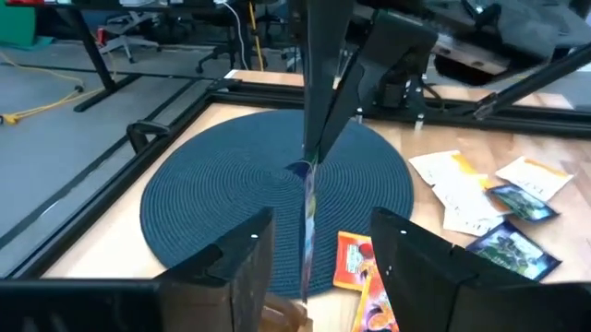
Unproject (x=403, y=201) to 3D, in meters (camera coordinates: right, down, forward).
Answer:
(0.139, 0.043, 0.395)

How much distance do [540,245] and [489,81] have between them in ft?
0.873

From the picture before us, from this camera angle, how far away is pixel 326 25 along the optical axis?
140 millimetres

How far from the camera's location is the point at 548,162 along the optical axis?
0.451 meters

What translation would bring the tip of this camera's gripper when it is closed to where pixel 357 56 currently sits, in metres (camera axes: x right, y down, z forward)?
(0.019, -0.074, 0.036)

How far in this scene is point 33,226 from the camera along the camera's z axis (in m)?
1.510

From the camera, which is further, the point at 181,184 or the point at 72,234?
the point at 181,184

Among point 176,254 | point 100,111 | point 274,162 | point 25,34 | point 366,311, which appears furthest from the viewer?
point 25,34

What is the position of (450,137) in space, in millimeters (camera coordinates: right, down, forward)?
(259, -54, 507)

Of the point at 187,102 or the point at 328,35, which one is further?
the point at 187,102

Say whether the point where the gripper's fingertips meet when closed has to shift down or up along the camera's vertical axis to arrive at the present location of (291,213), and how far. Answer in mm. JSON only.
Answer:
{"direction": "down", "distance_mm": 38}

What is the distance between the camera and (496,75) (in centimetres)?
16.9

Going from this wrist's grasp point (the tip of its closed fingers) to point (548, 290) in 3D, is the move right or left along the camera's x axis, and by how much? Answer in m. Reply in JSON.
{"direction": "right", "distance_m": 0.024}

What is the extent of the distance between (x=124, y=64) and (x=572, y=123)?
12.272 feet

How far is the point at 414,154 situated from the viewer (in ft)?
1.558

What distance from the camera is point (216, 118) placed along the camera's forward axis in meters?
0.581

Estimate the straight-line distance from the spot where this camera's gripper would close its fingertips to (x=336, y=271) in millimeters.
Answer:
228

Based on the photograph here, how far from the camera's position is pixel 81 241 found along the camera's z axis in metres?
0.365

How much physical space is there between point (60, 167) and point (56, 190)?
232mm

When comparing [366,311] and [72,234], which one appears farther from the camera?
[72,234]

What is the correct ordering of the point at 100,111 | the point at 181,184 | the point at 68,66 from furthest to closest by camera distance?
the point at 68,66
the point at 100,111
the point at 181,184

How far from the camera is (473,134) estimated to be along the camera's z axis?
513 mm

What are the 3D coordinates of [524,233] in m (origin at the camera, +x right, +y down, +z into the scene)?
(0.269, 0.077, 0.352)

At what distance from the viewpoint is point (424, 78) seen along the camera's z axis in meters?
0.659

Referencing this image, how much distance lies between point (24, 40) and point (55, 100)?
1.814 m

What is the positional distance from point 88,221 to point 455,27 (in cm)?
44.0

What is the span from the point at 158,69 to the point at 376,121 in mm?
3127
